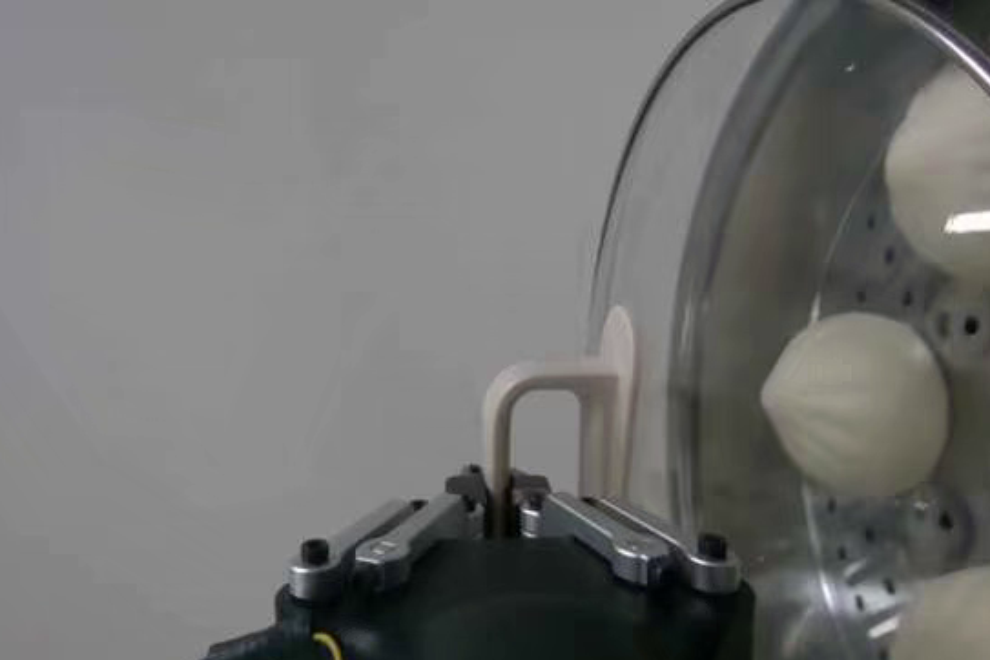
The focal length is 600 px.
**Is the baozi more than 1 inch in width?**
Yes

**What's the camera's distance to the baozi? No need to be exact. Reply in plain English.**
Maybe 9 inches.

